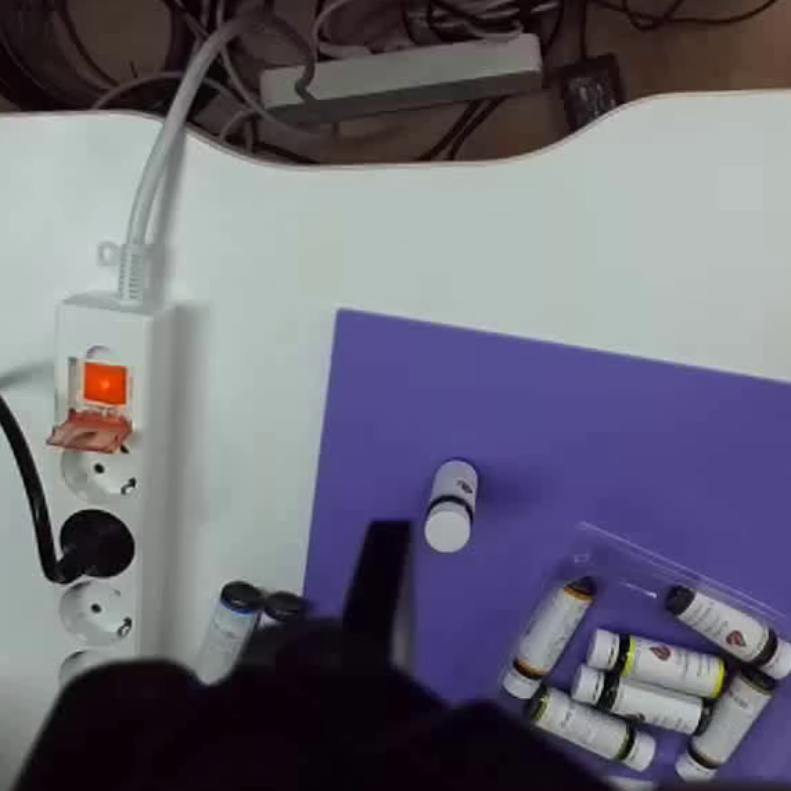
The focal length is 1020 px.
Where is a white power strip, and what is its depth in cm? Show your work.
Location: (470, 71)
Edges: (262, 100), (542, 61)
Apparent size = √((542 - 262)² + (100 - 61)²) = 283 px
True size ≈ 35.5 cm
Depth = focal length × true size / apparent size = 1020 × 35.5 / 283 = 128.0 cm
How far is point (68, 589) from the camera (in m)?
0.55
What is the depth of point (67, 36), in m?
1.37
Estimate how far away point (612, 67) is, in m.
1.31
